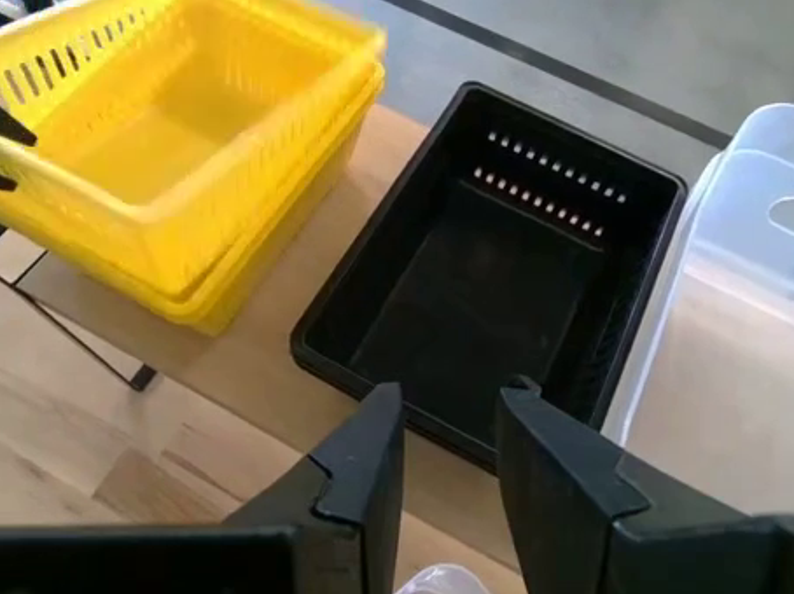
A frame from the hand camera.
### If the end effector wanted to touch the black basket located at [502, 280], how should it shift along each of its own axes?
right: 42 millimetres, down: 31 millimetres, forward: 176 millimetres

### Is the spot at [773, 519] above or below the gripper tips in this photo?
below

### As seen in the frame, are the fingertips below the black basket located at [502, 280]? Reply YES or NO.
YES

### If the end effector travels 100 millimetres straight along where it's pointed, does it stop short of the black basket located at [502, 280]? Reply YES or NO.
YES

